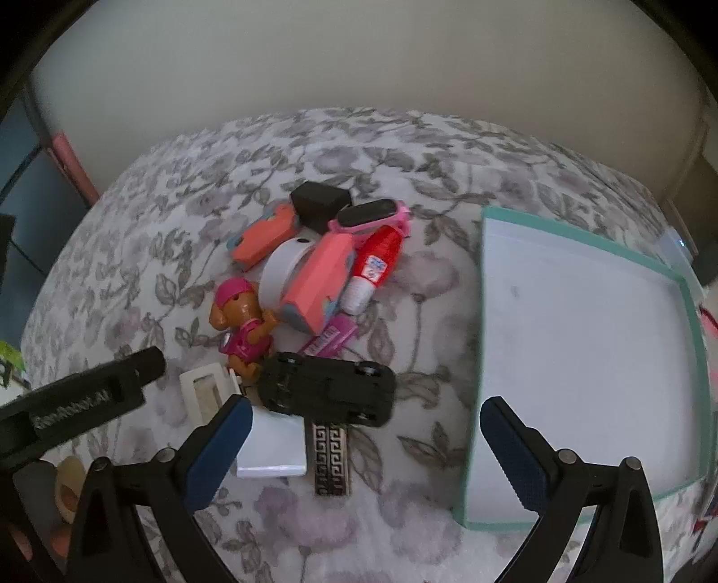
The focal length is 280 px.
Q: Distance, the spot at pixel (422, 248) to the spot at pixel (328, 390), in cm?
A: About 14.2 cm apart.
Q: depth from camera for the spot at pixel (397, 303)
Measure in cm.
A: Maybe 19.9 cm.
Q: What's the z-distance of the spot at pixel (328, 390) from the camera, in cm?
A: The camera is 13.7 cm from the spot at pixel (328, 390).
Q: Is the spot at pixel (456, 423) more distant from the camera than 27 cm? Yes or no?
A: No.
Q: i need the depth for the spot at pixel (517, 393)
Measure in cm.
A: The depth is 15.8 cm.
